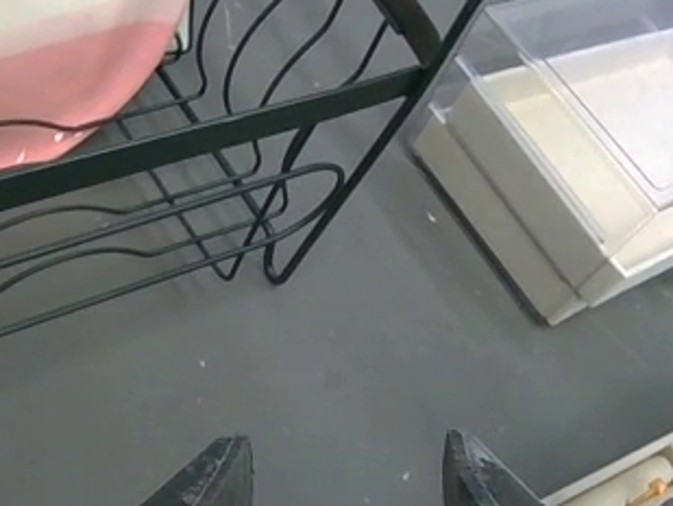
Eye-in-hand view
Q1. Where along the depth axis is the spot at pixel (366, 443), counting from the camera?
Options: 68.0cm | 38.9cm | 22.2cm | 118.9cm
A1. 38.9cm

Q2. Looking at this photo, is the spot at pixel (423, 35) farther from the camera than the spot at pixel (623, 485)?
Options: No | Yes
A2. No

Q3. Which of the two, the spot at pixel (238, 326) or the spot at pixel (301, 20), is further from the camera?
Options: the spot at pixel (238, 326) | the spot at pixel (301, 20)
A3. the spot at pixel (301, 20)

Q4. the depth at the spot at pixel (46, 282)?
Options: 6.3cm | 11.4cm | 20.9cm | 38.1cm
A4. 38.1cm

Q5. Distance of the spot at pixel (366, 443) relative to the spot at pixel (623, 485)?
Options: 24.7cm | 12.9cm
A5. 12.9cm

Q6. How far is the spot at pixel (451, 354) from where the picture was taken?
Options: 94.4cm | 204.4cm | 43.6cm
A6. 43.6cm

